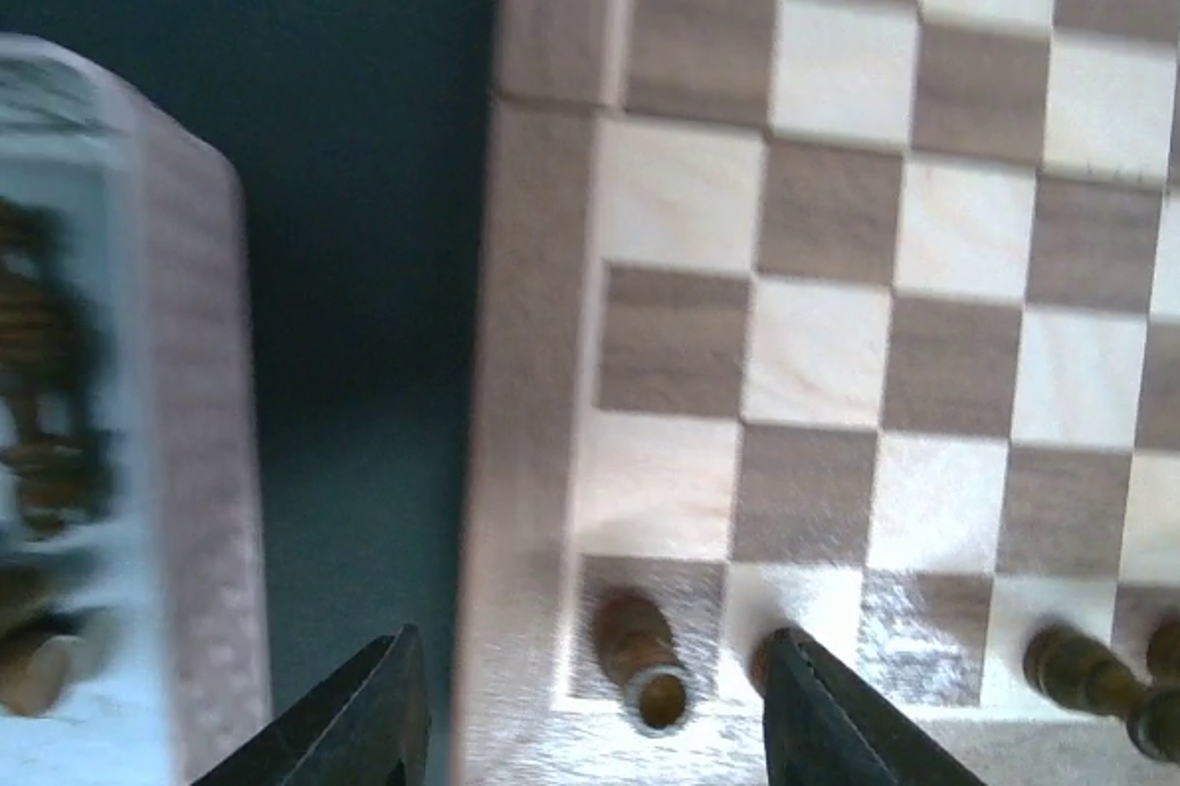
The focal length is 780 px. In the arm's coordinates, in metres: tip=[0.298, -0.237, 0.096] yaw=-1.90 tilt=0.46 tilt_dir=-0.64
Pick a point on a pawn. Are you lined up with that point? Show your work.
Pawn: at (1070, 668)
Going straight down, the gripper lands at: (555, 570)
Offset right in the image ~ 0.108 m
Offset up in the image ~ -0.021 m
Image right, in the arm's axes = (cos(yaw), sin(yaw)) = (cos(-1.90), sin(-1.90)) = (-0.323, -0.946)
Image up, in the arm's axes = (-sin(yaw), cos(yaw)) = (0.946, -0.323)
Move = offset right * image right + offset up * image up = 0.108 * (-0.323, -0.946) + (-0.021) * (0.946, -0.323) = (-0.055, -0.095) m
Goal = tip + move = (0.298, -0.237) + (-0.055, -0.095) = (0.243, -0.332) m
Distance to move = sqrt((-0.055)**2 + (-0.095)**2) = 0.110 m
Lined up (within 0.02 m)? 0.110 >= 0.02, so no
